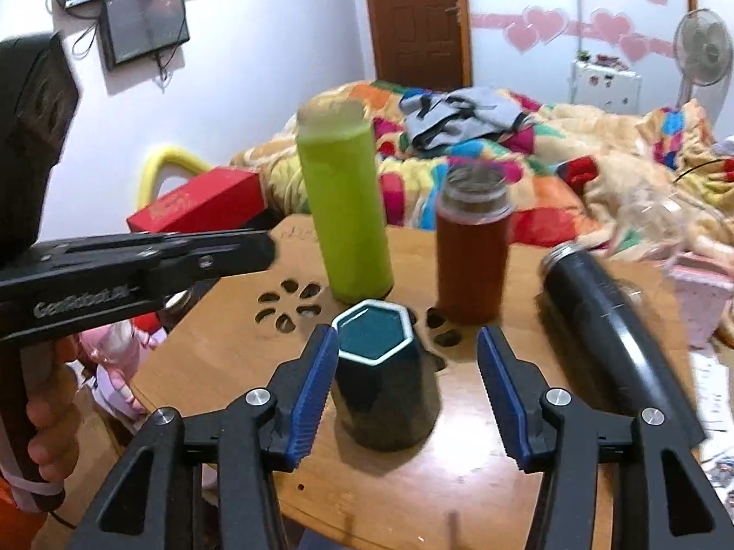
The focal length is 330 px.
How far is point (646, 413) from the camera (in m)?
0.061
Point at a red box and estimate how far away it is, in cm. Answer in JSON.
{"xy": [221, 198], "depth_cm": 56.6}
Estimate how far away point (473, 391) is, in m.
0.231
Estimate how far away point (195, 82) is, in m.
1.176
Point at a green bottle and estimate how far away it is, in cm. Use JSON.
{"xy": [335, 135], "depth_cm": 22.3}
